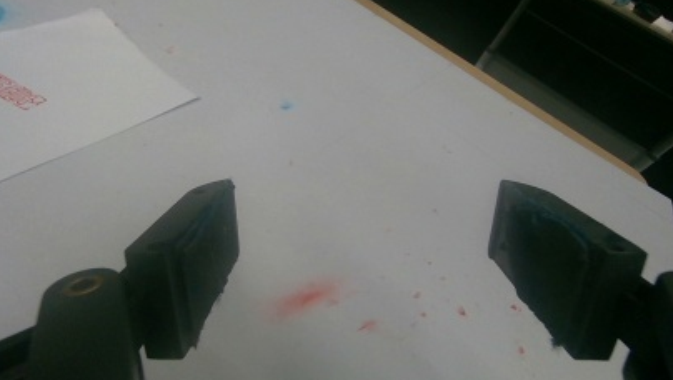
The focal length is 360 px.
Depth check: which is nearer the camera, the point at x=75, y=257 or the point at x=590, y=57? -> The point at x=75, y=257
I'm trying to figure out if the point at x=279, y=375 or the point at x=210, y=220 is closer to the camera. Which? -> The point at x=210, y=220
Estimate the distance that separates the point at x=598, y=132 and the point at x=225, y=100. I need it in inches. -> 68.1 inches
